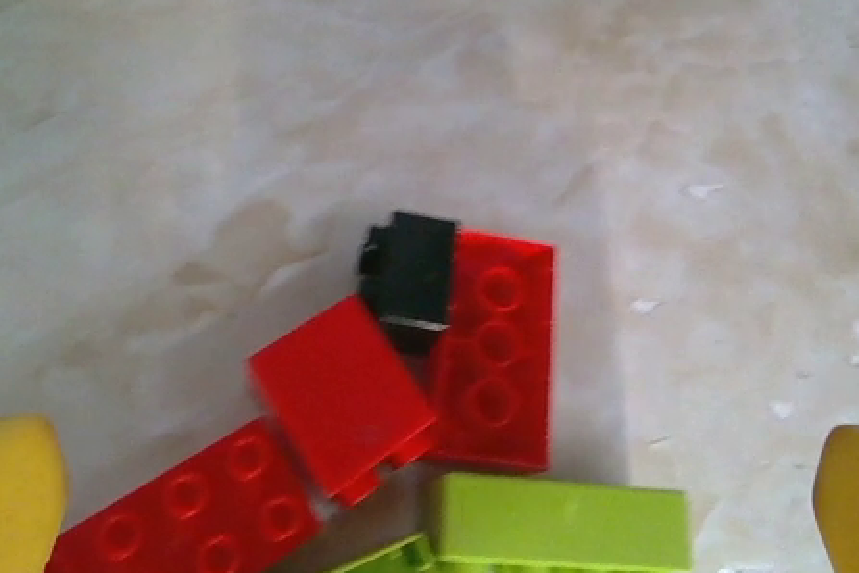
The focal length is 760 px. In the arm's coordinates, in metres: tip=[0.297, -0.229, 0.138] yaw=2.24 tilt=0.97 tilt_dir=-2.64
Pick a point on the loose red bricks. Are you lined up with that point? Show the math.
Loose red bricks: at (492, 352)
Spot straight below the gripper: (326, 527)
Offset right in the image ≈ 0.041 m
Offset up in the image ≈ 0.044 m
Image right, in the arm's axes = (cos(yaw), sin(yaw)) = (cos(2.24), sin(2.24)) = (-0.620, 0.784)
Image up, in the arm's axes = (-sin(yaw), cos(yaw)) = (-0.784, -0.620)
Move = offset right × image right + offset up × image up = 0.041 × (-0.620, 0.784) + 0.044 × (-0.784, -0.620) = (-0.060, 0.005) m
Goal = tip + move = (0.297, -0.229) + (-0.060, 0.005) = (0.237, -0.224) m
Distance to move = √((-0.060)² + 0.005²) = 0.060 m
Lined up (within 0.02 m)? 0.060 ≥ 0.02, so no
